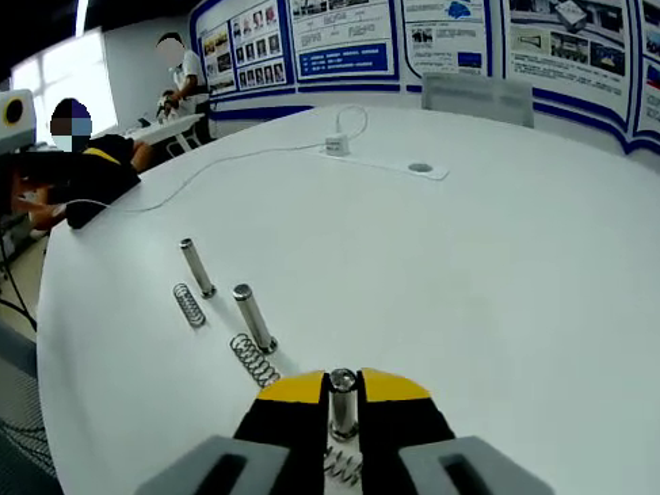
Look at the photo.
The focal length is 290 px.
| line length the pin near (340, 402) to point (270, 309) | 13 cm |
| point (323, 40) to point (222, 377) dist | 282 cm |
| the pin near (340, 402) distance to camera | 11 cm |
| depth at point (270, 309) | 23 cm |
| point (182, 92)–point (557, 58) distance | 288 cm |
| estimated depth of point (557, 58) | 107 cm |
